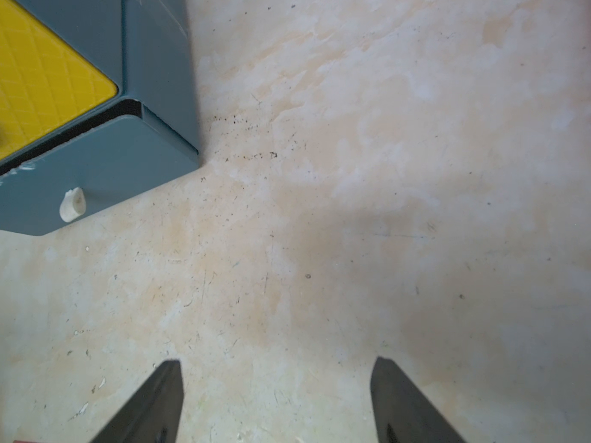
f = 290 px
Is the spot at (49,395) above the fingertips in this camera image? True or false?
false
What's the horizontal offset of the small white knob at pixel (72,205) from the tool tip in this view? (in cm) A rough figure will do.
left 15
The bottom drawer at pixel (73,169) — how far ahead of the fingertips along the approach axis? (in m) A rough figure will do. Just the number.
0.12
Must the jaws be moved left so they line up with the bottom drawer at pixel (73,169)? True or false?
true
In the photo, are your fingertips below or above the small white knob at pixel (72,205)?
below
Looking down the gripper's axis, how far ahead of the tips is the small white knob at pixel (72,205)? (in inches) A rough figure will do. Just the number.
5
